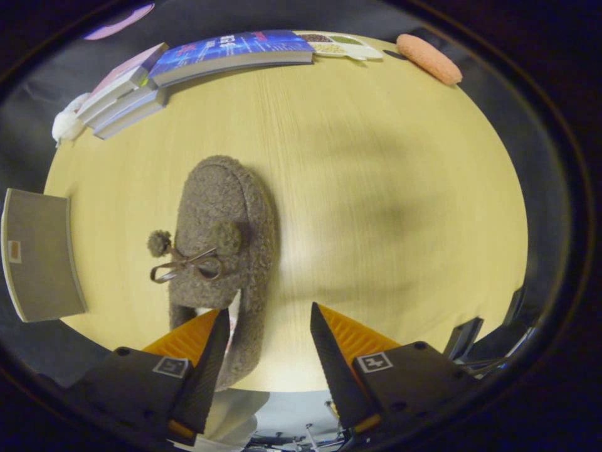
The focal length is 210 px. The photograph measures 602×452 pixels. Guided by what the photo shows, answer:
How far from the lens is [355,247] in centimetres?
20.5

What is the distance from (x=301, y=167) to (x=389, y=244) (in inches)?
5.20

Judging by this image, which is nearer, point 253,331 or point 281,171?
point 253,331

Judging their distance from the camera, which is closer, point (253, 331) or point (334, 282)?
point (253, 331)

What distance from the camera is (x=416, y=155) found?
0.726ft

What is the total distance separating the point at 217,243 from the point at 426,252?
219 mm

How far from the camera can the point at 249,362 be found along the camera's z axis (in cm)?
13.1

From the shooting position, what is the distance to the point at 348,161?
21.7 centimetres

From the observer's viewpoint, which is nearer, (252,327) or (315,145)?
(252,327)

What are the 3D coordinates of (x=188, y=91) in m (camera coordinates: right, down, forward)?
(-0.175, -0.265, 0.234)

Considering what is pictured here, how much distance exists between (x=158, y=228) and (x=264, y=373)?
0.248 meters

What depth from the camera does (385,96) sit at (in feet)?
0.771

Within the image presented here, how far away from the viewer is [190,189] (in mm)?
149

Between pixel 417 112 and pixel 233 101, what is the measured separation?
27.5cm

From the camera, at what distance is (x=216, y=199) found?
147 mm

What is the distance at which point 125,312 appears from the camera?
19.1 cm

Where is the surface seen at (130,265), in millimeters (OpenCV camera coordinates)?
(-225, 60, 200)

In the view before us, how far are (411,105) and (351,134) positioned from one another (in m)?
0.149

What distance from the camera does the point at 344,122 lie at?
8.84 inches

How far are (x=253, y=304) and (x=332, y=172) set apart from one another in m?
0.168

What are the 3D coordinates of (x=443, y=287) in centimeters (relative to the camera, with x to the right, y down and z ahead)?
(18.4, 8.5, 20.4)
